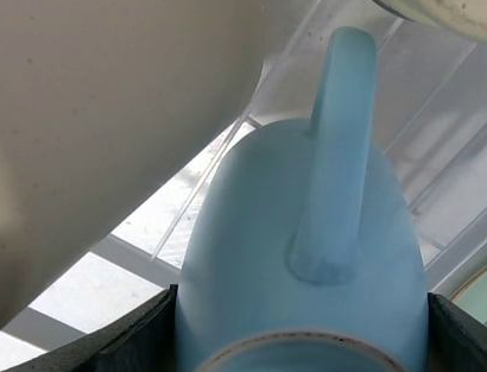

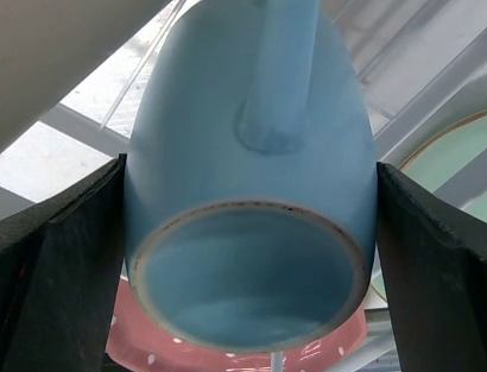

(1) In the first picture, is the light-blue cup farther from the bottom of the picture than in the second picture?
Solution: no
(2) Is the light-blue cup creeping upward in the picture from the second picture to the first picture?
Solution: no
